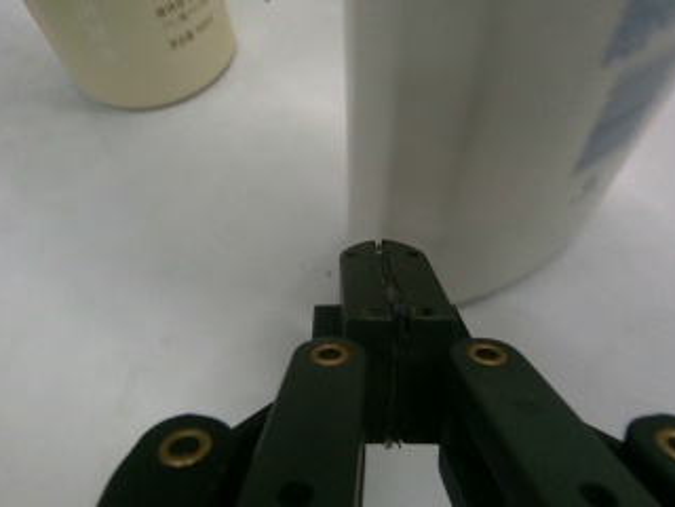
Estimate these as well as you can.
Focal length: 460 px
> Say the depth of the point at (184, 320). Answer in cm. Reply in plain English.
Approximately 15.0 centimeters.
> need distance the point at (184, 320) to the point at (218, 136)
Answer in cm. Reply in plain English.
It's about 8.4 centimeters.
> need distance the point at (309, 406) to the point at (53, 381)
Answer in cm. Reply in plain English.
11.9 centimeters or so.
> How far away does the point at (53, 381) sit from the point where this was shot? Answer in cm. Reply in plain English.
The camera is 14.1 centimeters from the point at (53, 381).
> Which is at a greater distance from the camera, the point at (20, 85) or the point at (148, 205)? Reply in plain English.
The point at (20, 85) is further.
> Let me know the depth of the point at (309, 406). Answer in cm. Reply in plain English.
About 6.0 centimeters.
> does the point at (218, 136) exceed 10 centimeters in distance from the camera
yes
